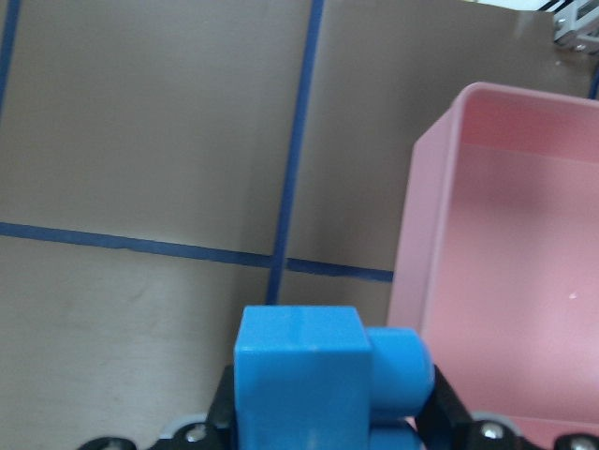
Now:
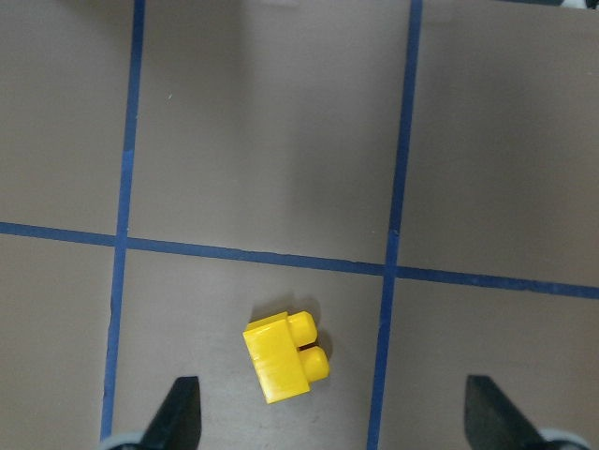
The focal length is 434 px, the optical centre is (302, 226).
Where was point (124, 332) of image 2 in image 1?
out of view
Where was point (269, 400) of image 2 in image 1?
out of view
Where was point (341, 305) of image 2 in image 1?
out of view
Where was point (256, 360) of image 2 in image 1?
out of view
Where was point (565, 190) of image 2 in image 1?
[171, 144]
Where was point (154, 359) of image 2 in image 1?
out of view
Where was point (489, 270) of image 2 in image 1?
[87, 226]
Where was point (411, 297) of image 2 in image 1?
[0, 255]
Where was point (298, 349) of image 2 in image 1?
out of view
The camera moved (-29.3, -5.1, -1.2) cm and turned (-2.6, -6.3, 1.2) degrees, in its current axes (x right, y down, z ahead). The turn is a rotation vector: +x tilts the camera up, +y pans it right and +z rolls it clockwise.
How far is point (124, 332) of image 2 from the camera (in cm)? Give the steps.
Same point in image 1: out of view, so can't triangulate
Estimated depth ≈ 38.8 cm
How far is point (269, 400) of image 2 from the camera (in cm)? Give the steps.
Same point in image 1: out of view, so can't triangulate
Estimated depth ≈ 35.4 cm
